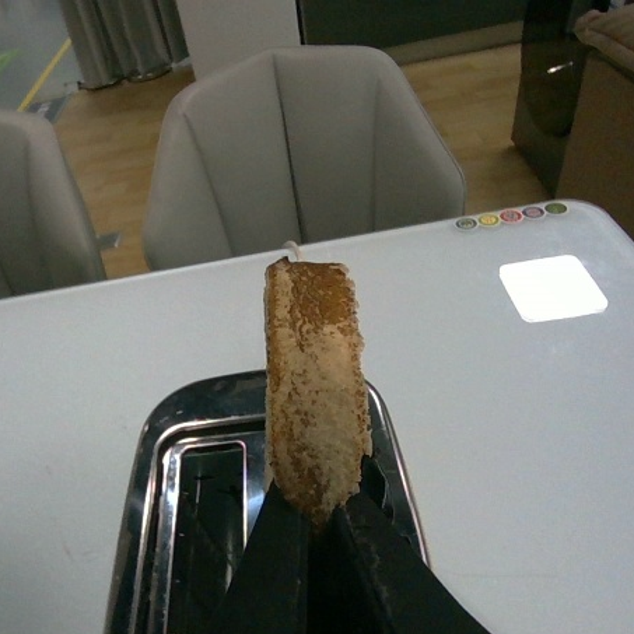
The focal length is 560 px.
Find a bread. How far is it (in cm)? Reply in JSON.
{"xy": [317, 399], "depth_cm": 8.8}
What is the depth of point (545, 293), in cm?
60.2
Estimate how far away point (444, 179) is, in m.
0.794
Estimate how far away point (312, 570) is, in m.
0.086
